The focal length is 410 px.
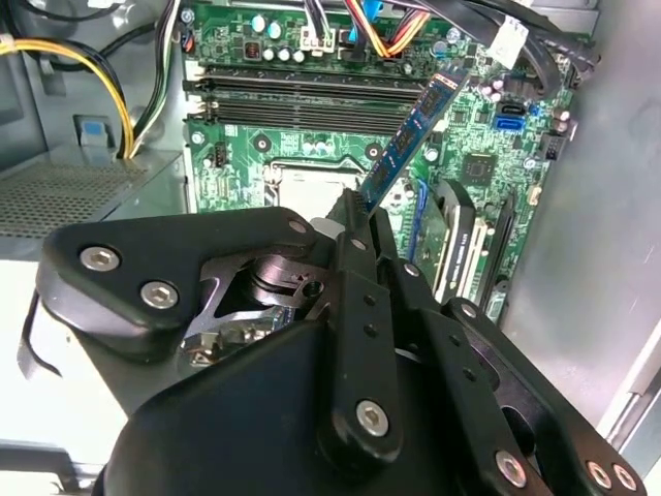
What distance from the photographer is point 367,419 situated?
0.213 ft

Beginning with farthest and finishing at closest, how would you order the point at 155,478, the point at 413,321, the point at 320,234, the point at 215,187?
the point at 215,187 > the point at 320,234 > the point at 413,321 > the point at 155,478

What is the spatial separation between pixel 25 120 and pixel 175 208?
11.3 cm

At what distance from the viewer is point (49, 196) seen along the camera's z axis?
0.702 ft

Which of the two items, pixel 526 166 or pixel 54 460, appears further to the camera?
pixel 526 166

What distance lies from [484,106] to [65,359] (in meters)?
0.26

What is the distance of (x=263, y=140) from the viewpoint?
0.902 ft

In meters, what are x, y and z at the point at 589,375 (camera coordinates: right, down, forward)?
(0.145, 0.073, 0.226)

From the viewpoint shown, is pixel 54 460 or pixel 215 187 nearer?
pixel 54 460

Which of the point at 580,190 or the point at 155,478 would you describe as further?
the point at 580,190

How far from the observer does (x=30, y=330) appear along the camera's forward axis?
0.258 ft

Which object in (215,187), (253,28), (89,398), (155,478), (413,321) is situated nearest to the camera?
(155,478)

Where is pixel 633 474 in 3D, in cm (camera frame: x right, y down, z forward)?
(6.3, 4.8, 8.4)

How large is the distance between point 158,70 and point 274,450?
0.26m

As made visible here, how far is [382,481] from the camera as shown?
0.06 metres

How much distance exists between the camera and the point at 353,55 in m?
0.22

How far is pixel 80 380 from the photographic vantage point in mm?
73

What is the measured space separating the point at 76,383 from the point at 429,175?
24.9 centimetres

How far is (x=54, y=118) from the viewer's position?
283 millimetres

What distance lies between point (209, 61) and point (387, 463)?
0.25m

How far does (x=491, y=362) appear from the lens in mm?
108

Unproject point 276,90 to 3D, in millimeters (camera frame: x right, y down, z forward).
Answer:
(-33, -95, 252)

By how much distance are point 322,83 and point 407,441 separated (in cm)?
21.8
